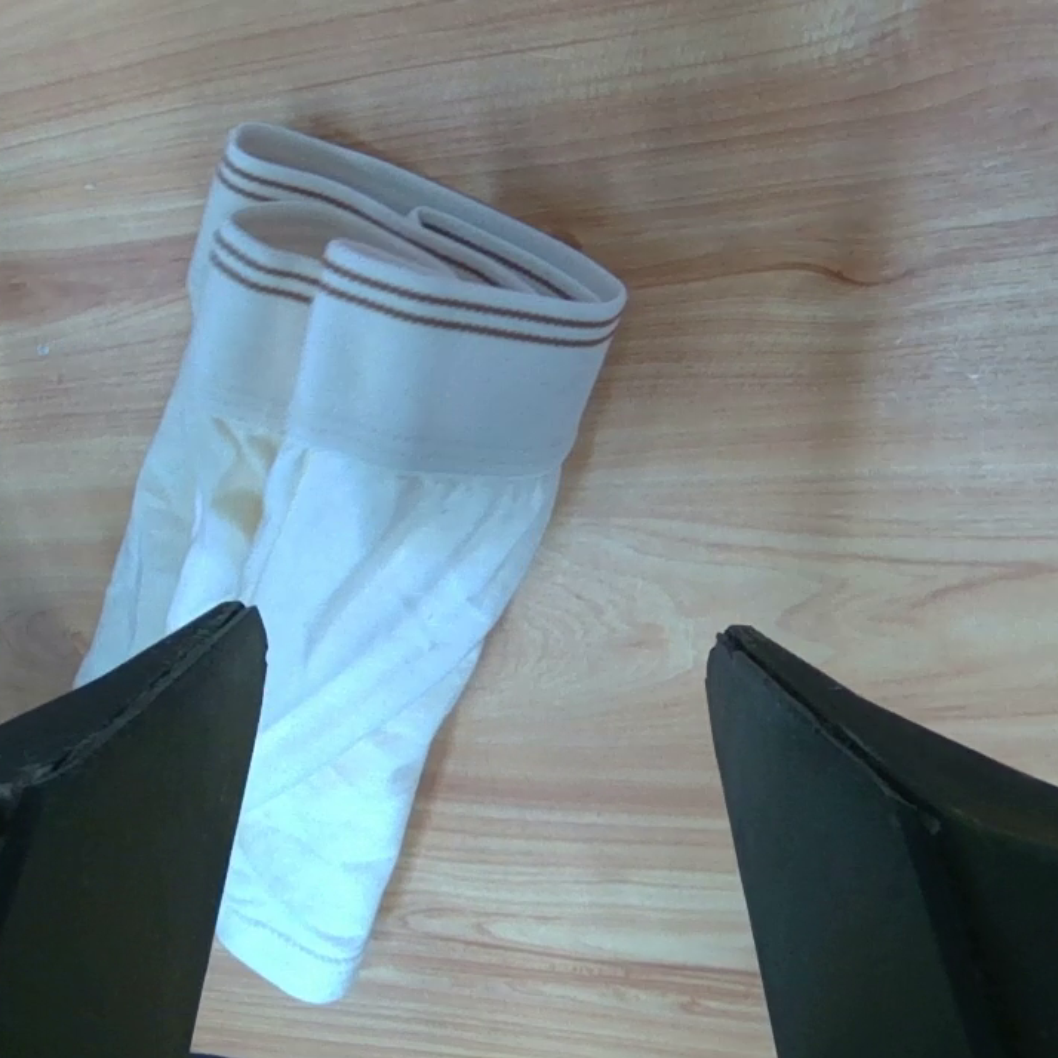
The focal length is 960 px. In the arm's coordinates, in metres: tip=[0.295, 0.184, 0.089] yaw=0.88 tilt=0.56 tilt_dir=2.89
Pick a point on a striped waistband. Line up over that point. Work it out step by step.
Striped waistband: pixel (431, 334)
Going straight down, the gripper lands at: (566, 499)
Error right in the picture ≈ -0.018 m
Error up in the picture ≈ 0.041 m
Picture right, in the arm's axes = (cos(yaw), sin(yaw)) = (cos(0.88), sin(0.88)) = (0.637, 0.771)
Picture up, in the arm's axes = (-sin(yaw), cos(yaw)) = (-0.771, 0.637)
Move = error right × picture right + error up × picture up = -0.018 × (0.637, 0.771) + 0.041 × (-0.771, 0.637) = (-0.043, 0.012) m
Target = tip + move = (0.295, 0.184) + (-0.043, 0.012) = (0.252, 0.196) m
Length of the move = √((-0.043)² + 0.012²) = 0.045 m
Already lined up (within 0.02 m)? 0.045 ≥ 0.02, so no
